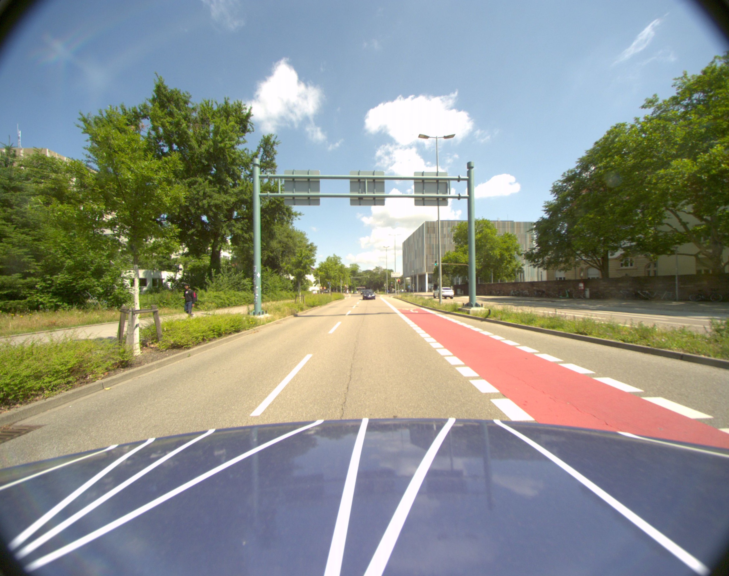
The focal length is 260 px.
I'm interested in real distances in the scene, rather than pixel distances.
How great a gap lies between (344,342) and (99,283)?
1415 centimetres

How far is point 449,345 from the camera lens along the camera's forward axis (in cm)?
712

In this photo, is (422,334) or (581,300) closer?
(422,334)

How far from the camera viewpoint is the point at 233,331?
8.86 m

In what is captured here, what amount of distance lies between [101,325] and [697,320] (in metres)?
27.3

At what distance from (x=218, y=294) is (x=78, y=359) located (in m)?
15.6

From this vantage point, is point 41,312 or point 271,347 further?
point 41,312

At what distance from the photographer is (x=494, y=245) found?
48.7 m

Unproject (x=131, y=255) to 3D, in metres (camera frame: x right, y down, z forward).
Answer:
(-5.31, -0.81, 5.79)

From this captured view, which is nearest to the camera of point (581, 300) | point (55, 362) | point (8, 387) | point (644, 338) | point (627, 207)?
point (8, 387)

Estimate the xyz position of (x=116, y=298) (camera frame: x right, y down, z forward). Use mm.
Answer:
(-12969, 415, 13278)

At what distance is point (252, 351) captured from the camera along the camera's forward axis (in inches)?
286

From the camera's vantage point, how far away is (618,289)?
2610 cm

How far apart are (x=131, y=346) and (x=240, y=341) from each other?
124 inches

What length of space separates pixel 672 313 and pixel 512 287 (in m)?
25.6

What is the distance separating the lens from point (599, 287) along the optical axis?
27.8m

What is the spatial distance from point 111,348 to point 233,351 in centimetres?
251

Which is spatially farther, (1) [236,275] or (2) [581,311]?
(1) [236,275]

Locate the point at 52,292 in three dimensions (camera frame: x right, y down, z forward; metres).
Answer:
(-14.40, 0.06, 11.75)

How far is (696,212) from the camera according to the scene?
773 inches

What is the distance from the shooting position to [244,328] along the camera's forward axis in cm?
946

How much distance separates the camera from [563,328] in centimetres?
759

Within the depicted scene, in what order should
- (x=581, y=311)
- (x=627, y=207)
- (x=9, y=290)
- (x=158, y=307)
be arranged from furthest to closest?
1. (x=627, y=207)
2. (x=581, y=311)
3. (x=158, y=307)
4. (x=9, y=290)
